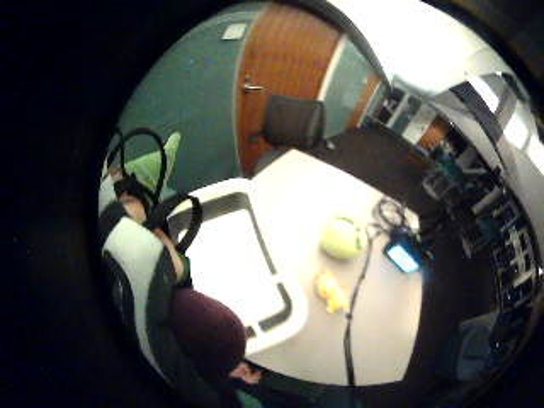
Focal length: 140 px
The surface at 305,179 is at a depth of 0.560 meters.
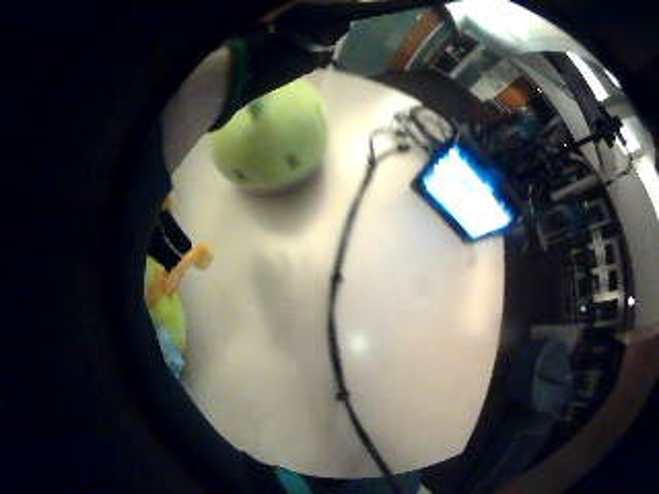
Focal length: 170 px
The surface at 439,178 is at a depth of 0.188 meters.
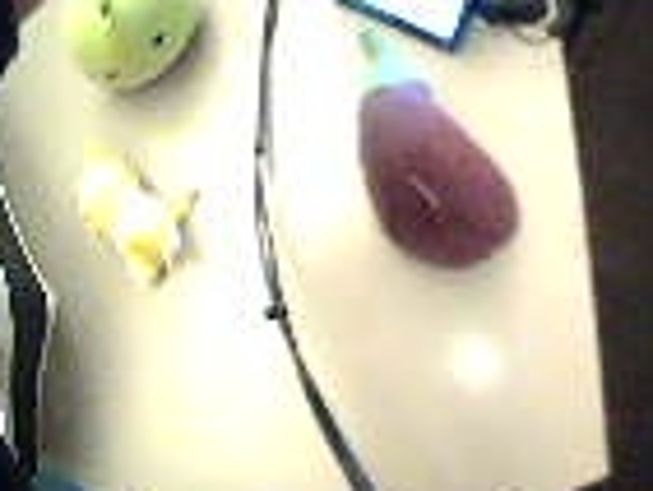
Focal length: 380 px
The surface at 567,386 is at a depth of 0.262 meters.
